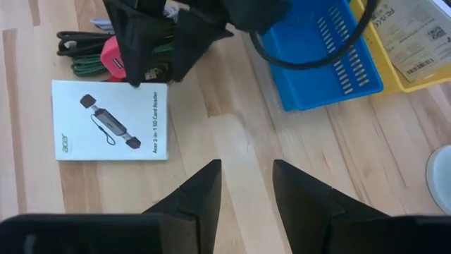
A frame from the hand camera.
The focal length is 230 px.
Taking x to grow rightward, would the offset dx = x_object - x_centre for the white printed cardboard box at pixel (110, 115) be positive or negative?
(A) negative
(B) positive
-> (A)
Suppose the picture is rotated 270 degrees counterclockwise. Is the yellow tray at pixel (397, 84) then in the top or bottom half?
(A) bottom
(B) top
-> (A)
